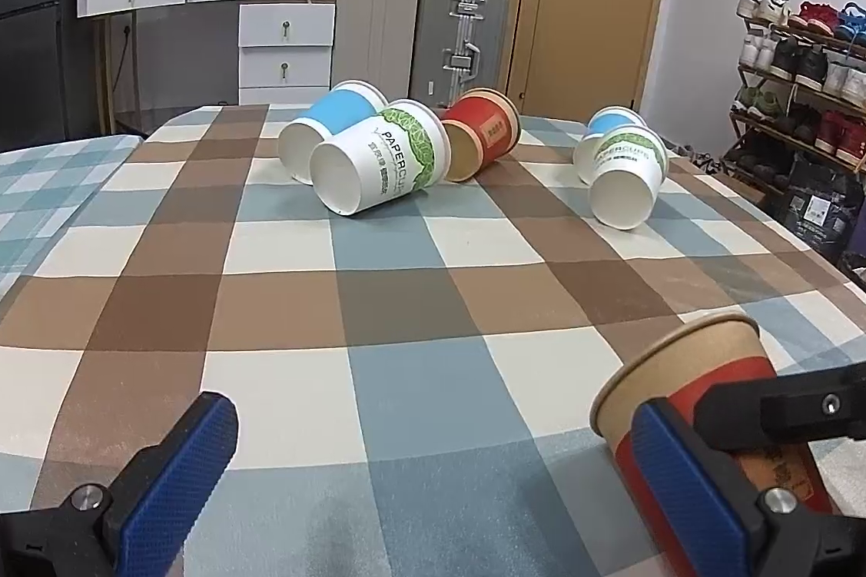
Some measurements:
<question>Suppose this photo were printed on window glass so it reads correctly from indoors. Seen from indoors, is the blue cup at (x=353, y=102) to the right or left of the red paper cup at (x=485, y=126)?</question>
<answer>left</answer>
<question>Counting sideways only, which of the blue cup at (x=353, y=102) or the red paper cup at (x=485, y=126) sits farther from the left side of the frame?</question>
<answer>the red paper cup</answer>
